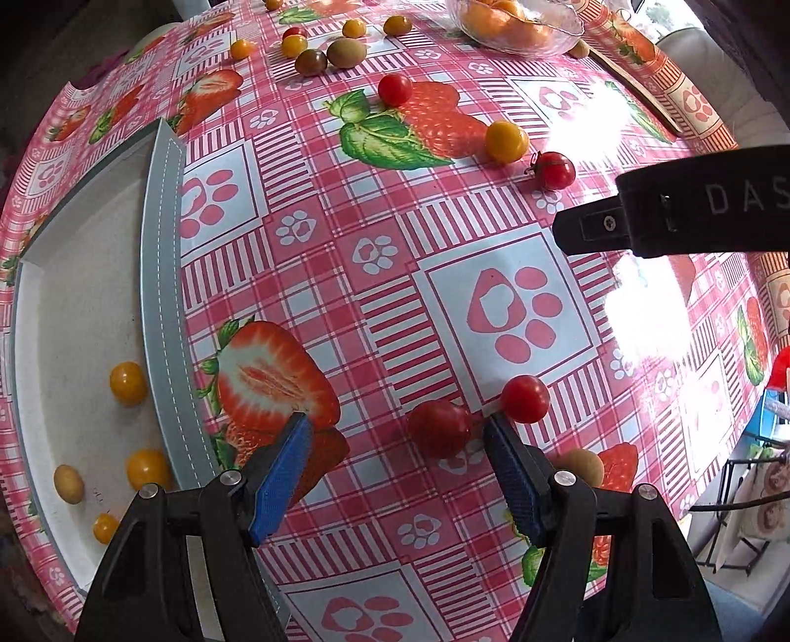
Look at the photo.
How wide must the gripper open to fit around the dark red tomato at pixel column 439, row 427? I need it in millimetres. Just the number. 25
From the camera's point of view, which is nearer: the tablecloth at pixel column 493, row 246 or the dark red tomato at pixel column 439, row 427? dark red tomato
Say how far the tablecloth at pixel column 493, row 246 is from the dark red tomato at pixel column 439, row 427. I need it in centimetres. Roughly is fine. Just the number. 9
